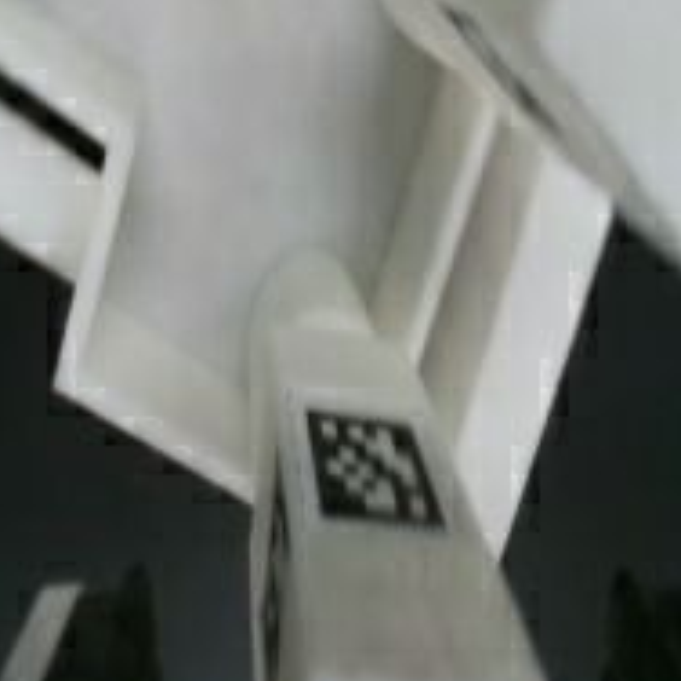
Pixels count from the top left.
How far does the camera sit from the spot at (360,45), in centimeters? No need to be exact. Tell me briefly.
Looking through the camera, the spot at (360,45) is about 15 centimeters away.
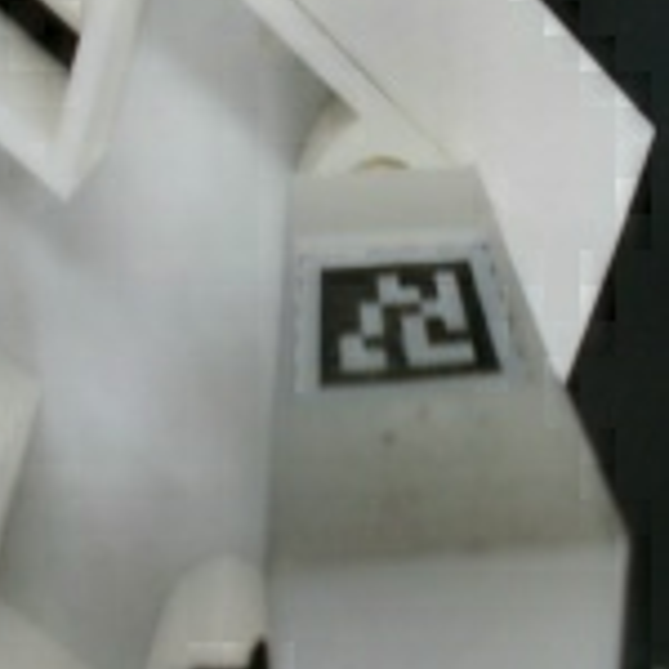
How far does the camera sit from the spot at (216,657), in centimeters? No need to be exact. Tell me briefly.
Looking through the camera, the spot at (216,657) is about 16 centimeters away.
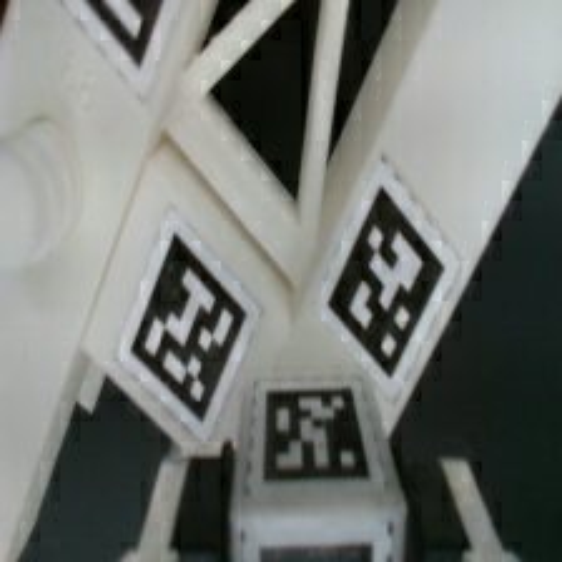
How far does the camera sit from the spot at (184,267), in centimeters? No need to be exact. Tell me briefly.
Looking through the camera, the spot at (184,267) is about 9 centimeters away.
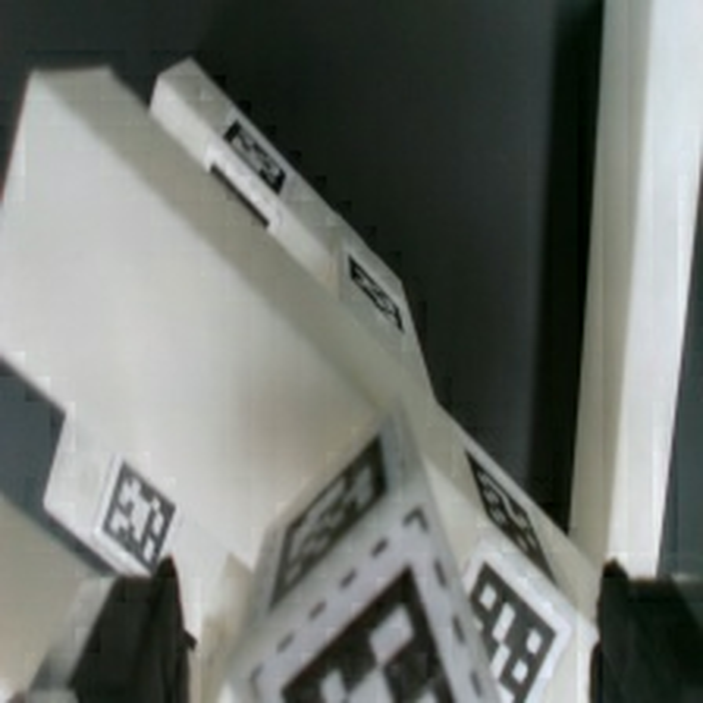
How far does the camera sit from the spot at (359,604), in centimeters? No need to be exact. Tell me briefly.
Looking through the camera, the spot at (359,604) is about 6 centimeters away.
